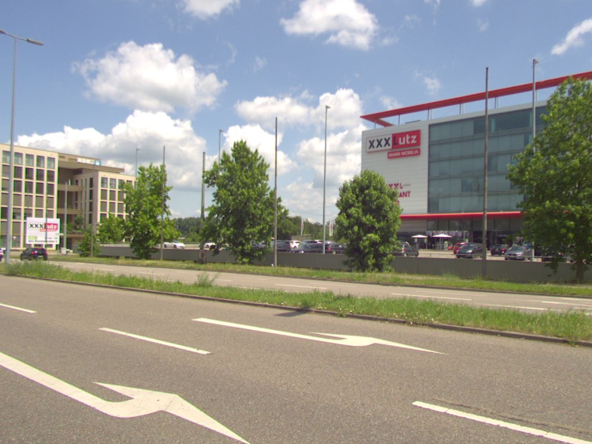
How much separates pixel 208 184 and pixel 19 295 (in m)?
28.0

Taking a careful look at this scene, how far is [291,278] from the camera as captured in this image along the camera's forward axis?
92.6 feet

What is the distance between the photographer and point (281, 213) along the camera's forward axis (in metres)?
39.8

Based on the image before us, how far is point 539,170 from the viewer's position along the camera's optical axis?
24050 mm

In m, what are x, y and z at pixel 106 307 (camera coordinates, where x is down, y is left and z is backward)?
(1.89, 4.29, -10.87)

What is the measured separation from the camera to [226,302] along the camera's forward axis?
11349 mm

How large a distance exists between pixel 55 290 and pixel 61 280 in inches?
129

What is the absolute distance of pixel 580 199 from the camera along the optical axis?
21877 mm

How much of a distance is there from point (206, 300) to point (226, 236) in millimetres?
27552

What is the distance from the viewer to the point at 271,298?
35.7 feet

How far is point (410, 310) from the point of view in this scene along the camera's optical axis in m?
8.78

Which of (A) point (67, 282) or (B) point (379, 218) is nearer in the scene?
(A) point (67, 282)

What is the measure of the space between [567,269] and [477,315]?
24.8 metres

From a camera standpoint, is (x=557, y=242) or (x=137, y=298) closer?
(x=137, y=298)

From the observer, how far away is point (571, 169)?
870 inches

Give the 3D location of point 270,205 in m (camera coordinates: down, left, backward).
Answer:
(-1.35, 2.21, -41.17)

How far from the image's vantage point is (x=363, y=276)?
25.8 m

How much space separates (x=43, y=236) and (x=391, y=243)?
69.2m

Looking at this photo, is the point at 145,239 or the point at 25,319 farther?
the point at 145,239

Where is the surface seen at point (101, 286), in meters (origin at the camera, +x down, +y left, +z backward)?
(2.04, 6.34, -15.66)

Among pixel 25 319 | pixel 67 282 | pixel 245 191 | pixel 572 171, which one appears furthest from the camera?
pixel 245 191

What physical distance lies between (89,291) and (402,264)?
2618cm

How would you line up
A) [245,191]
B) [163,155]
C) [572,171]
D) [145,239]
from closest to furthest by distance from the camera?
[572,171] < [245,191] < [163,155] < [145,239]
